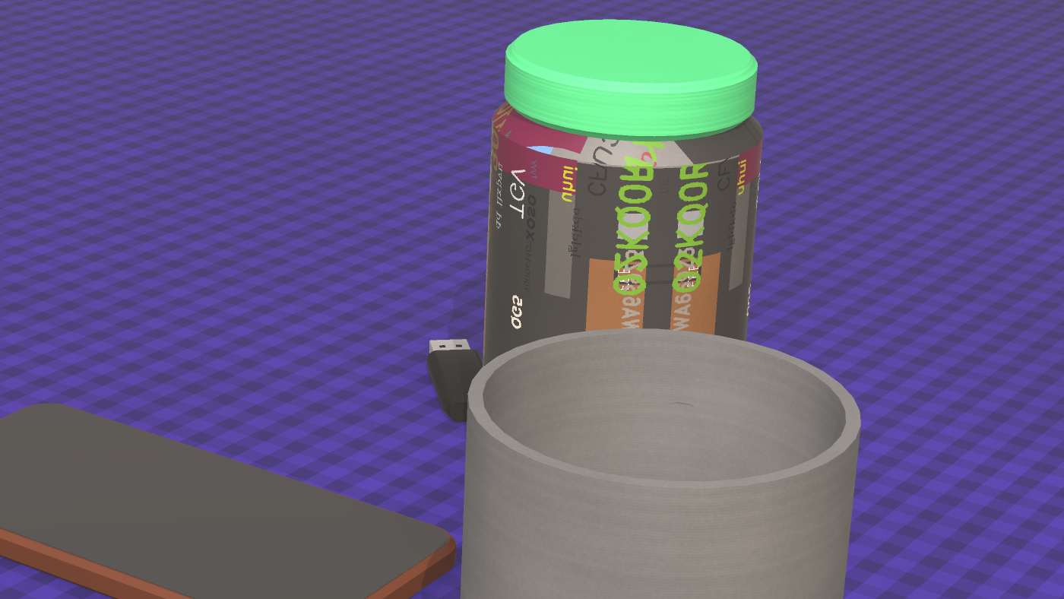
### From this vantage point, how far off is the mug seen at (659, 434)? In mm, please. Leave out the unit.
529

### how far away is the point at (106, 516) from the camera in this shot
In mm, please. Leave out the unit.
630

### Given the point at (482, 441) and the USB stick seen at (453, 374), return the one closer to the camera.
point at (482, 441)

